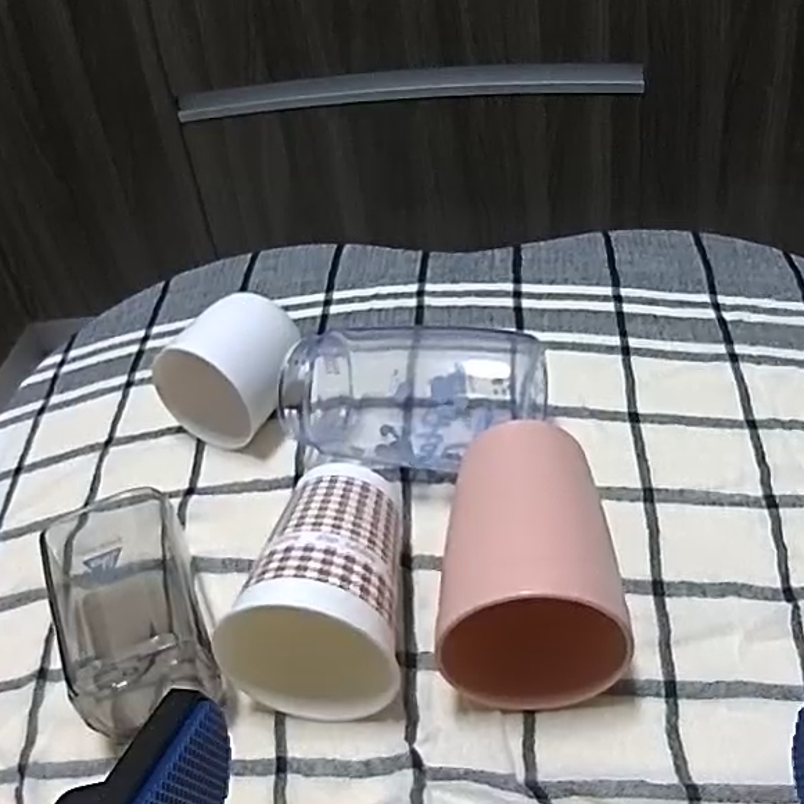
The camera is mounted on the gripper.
If this photo were printed on thin paper and viewed from the printed side, on which side would the plain white cup seen at (216, 379) be: right or left?
1) left
2) right
1
After a quarter turn counterclockwise, is the pink cup seen at (501, 654) above or below the plain white cup seen at (216, 379)?
1) above
2) below
1
If the pink cup seen at (501, 654) and the paper cup seen at (308, 635) swapped places, which one would move rightward in the picture, the pink cup seen at (501, 654) or the paper cup seen at (308, 635)?
1) the paper cup
2) the pink cup
1
